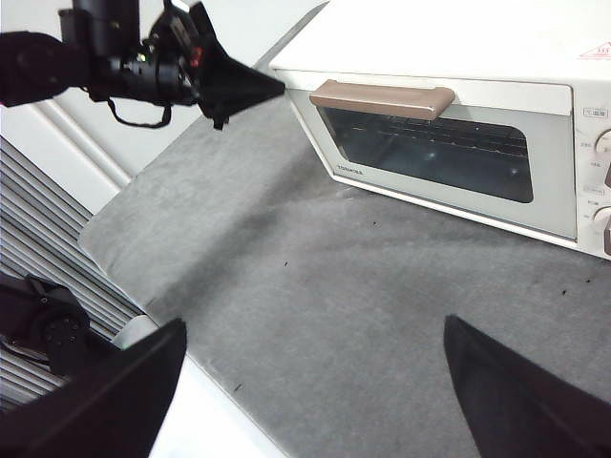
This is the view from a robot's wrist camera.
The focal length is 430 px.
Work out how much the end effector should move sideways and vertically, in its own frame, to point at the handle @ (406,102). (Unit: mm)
Right by 71 mm, then up by 42 mm

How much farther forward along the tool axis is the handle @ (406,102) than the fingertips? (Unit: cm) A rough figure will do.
24 cm

